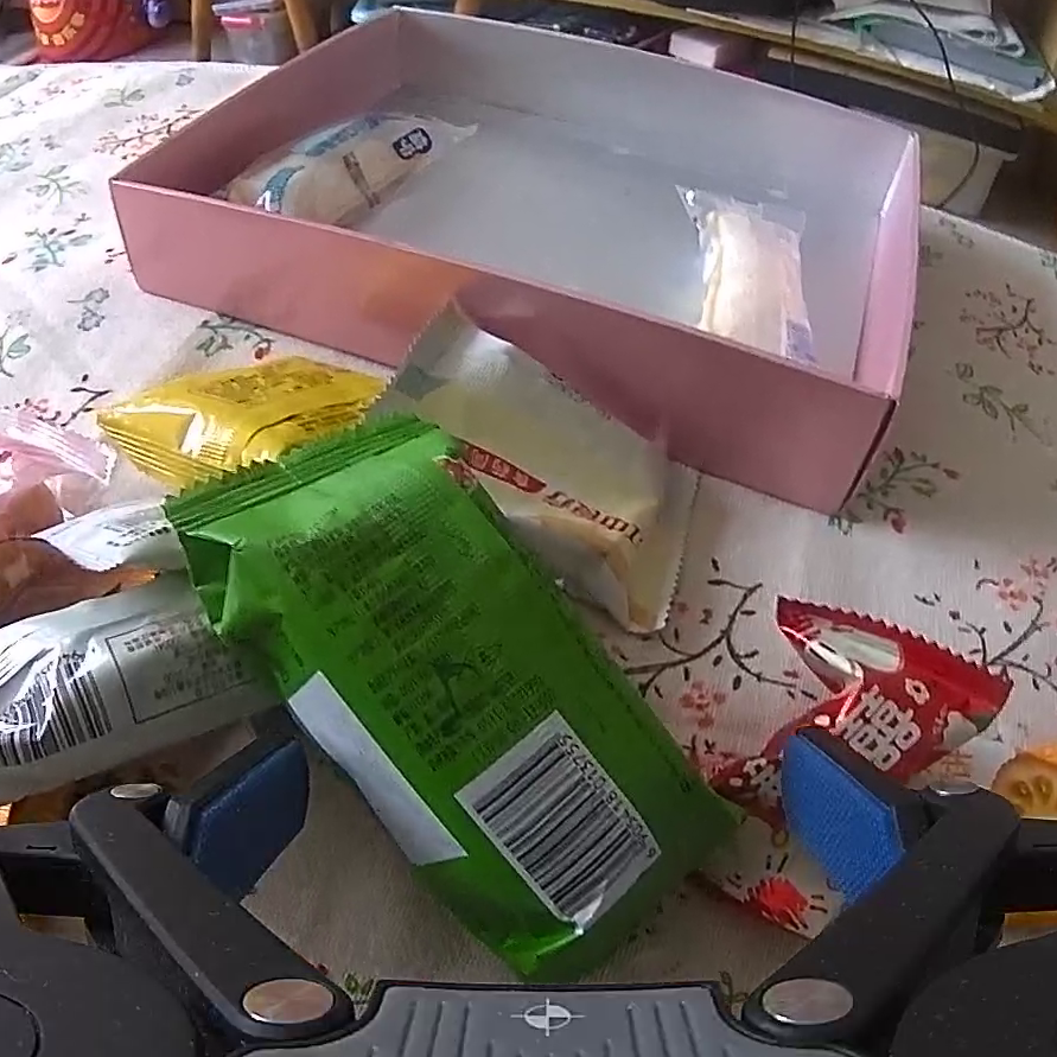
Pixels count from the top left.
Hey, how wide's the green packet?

4.7 cm

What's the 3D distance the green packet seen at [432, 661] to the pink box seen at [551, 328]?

12.0 cm

